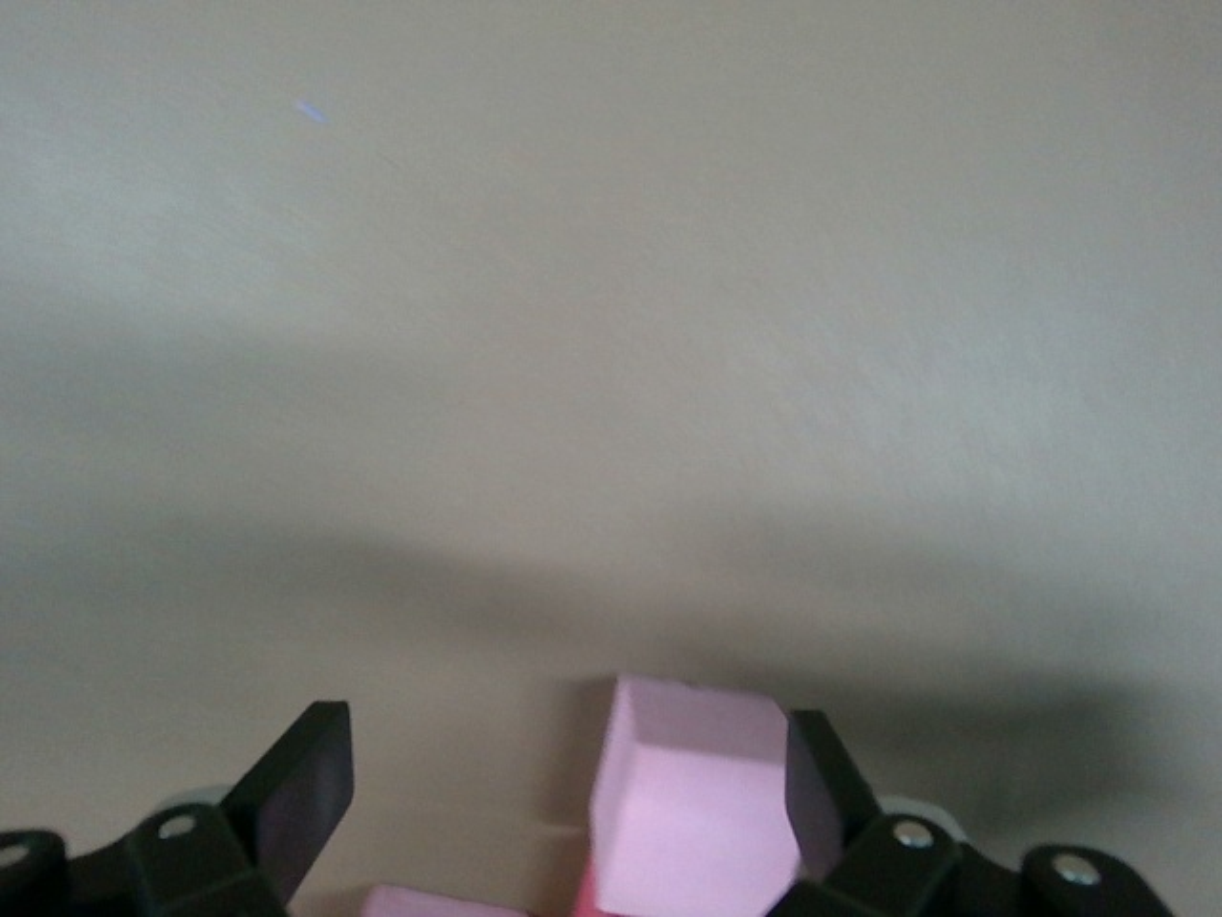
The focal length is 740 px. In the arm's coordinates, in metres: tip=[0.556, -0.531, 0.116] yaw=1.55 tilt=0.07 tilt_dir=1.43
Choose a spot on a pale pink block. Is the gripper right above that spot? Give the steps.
Pale pink block: at (692, 801)
Where the gripper would land: (567, 600)
Error right in the picture ≈ 0.036 m
Error up in the picture ≈ -0.050 m
Picture right, in the arm's axes = (cos(yaw), sin(yaw)) = (cos(1.55), sin(1.55)) = (0.021, 1.000)
Picture up, in the arm's axes = (-sin(yaw), cos(yaw)) = (-1.000, 0.021)
Move = error right · picture right + error up · picture up = 0.036 · (0.021, 1.000) + (-0.050) · (-1.000, 0.021) = (0.051, 0.035) m
New position = tip + move = (0.556, -0.531) + (0.051, 0.035) = (0.607, -0.496) m
Length of the move = √(0.051² + 0.035²) = 0.062 m
Lined up (within 0.02 m)? 0.062 ≥ 0.02, so no
